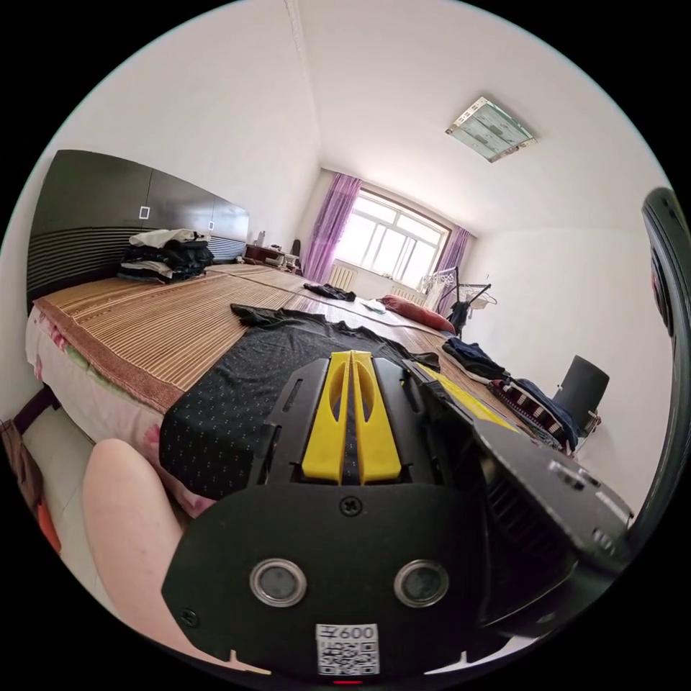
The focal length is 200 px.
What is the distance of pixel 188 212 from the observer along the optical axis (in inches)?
34.37

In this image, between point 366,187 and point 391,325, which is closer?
point 391,325

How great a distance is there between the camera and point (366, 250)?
3709 millimetres

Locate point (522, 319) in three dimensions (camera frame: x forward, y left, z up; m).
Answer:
(2.312, -2.556, 0.453)

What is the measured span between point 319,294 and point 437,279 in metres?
2.739

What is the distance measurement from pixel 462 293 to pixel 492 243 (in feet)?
5.039

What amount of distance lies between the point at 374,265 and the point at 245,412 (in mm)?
4043

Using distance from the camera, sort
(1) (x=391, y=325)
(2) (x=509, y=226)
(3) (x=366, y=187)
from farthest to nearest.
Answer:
(3) (x=366, y=187), (2) (x=509, y=226), (1) (x=391, y=325)

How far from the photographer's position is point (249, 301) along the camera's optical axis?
729mm

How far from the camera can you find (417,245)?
3757 mm

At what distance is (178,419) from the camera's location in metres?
0.201

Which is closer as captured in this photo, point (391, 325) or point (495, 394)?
point (495, 394)

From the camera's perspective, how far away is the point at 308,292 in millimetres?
1243

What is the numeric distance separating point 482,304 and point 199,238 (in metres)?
3.341

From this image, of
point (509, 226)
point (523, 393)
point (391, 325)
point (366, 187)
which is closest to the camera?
point (523, 393)

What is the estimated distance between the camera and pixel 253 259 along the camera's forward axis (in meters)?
1.880

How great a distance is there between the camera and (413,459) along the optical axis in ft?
0.208

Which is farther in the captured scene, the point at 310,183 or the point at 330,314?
the point at 310,183

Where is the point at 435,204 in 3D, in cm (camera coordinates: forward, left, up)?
(308.6, -167.3, 278.6)

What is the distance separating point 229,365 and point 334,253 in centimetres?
359.1

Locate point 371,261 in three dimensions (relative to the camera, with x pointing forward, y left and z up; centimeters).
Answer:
(379.3, -45.0, 176.5)

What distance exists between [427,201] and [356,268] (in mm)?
1953

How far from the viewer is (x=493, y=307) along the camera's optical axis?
9.618 feet
